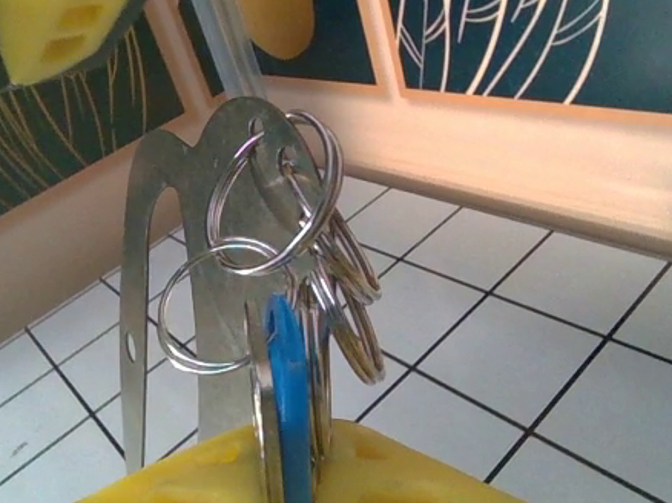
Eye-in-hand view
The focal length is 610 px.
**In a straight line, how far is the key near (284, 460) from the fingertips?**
3.0 cm

